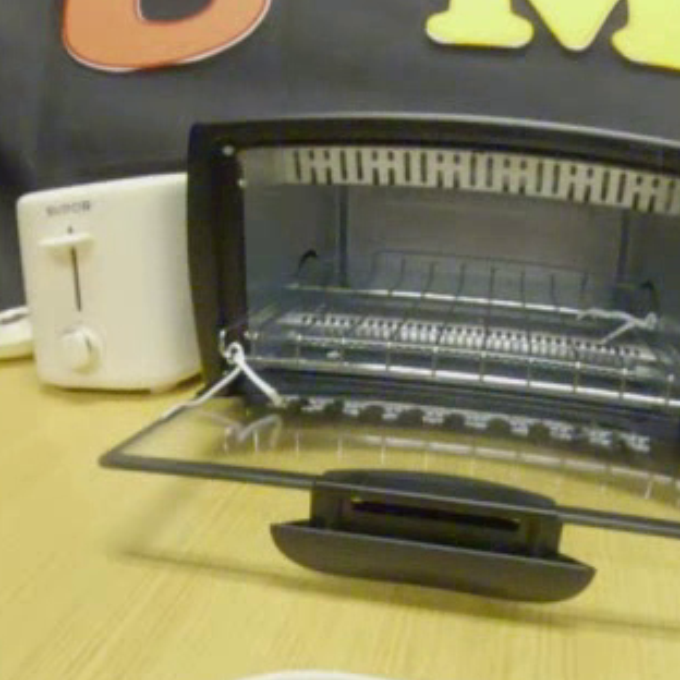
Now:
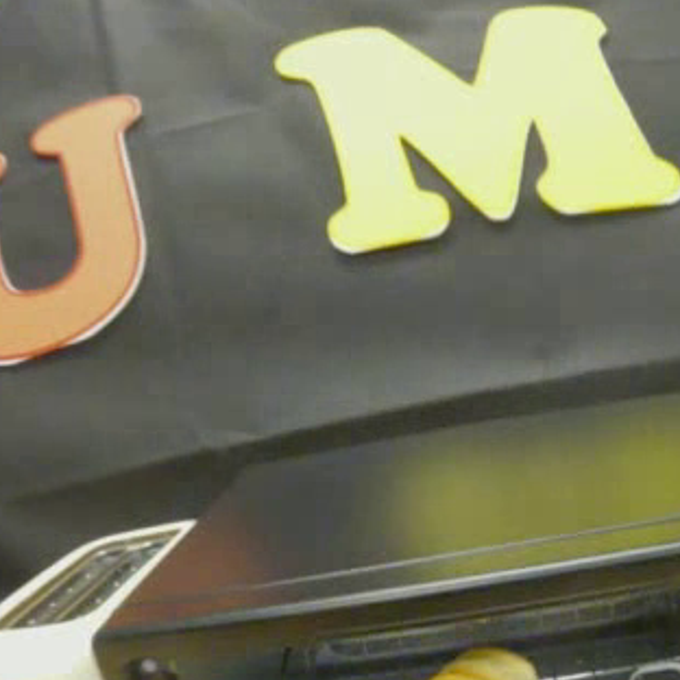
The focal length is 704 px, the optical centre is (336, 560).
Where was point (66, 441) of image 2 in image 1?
[151, 137]
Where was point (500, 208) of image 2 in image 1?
[576, 41]
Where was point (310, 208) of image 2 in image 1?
[417, 8]
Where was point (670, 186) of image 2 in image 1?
out of view
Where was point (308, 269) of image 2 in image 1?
[400, 47]
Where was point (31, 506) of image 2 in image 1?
hidden
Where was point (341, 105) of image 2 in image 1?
out of view
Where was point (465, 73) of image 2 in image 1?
out of view
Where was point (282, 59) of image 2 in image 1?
out of view
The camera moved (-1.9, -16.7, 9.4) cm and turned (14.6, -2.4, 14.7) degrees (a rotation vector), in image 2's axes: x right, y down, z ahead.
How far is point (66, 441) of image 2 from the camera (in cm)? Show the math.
Match in image 1: (151, 137)
Lens distortion: too large to triangulate
Depth by eye: about 65.0 cm
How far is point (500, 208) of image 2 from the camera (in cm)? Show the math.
Match in image 1: (576, 41)
Lens distortion: too large to triangulate
Depth by eye: about 53.4 cm
